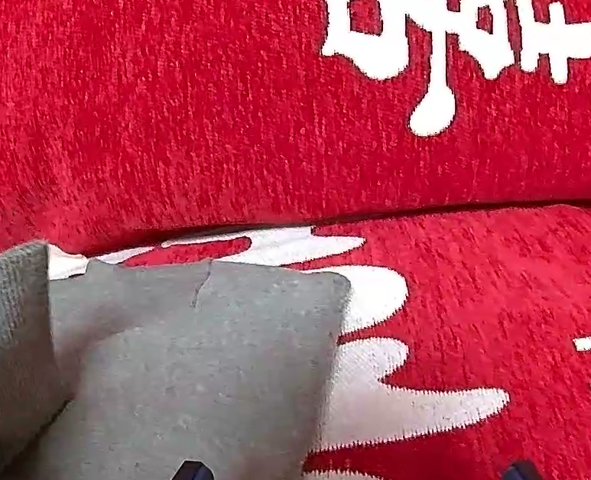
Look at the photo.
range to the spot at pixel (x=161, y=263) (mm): 324
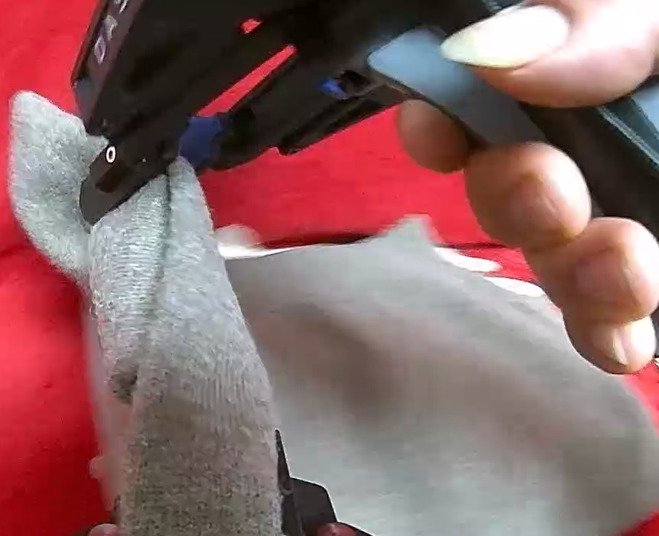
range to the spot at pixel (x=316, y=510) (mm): 89
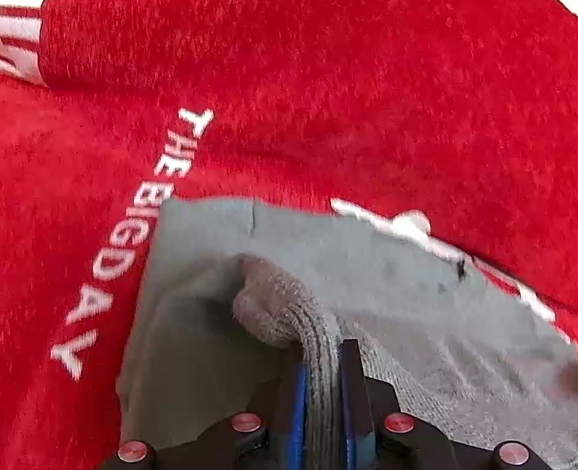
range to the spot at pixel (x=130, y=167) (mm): 330
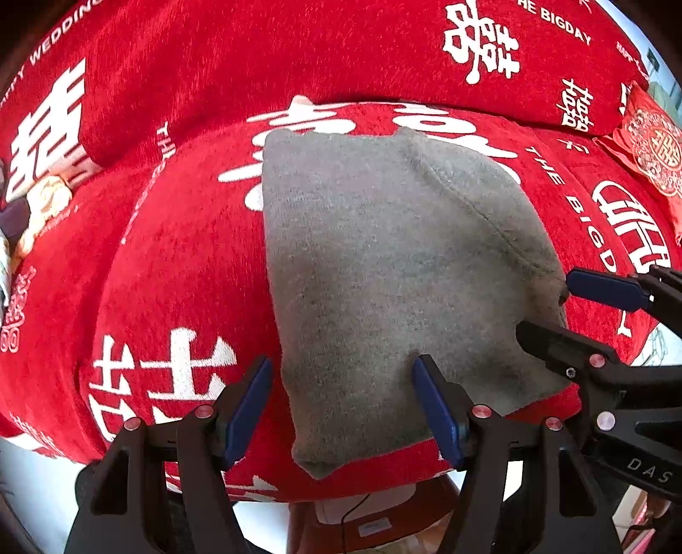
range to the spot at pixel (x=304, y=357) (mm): 114
